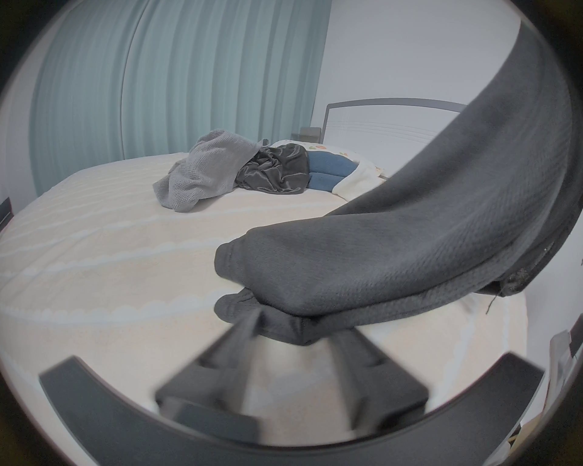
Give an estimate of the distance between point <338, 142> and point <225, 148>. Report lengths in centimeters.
98.8cm
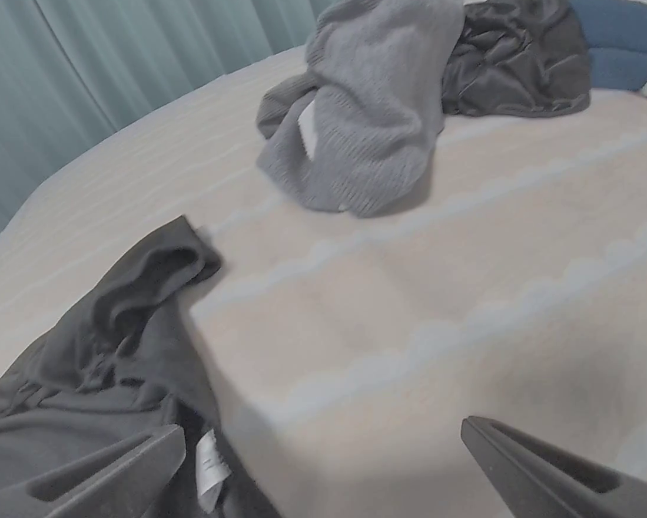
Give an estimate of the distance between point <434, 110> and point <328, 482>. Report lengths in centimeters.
25.1cm
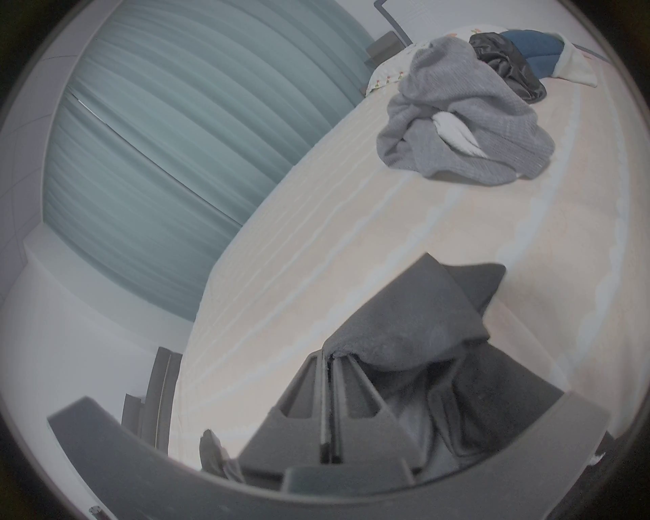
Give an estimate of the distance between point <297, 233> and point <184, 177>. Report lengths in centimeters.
125.1cm
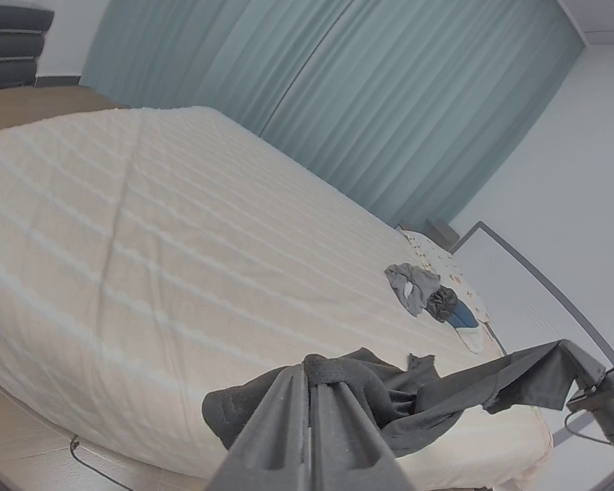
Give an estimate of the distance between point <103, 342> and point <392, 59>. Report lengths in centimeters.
194.8cm
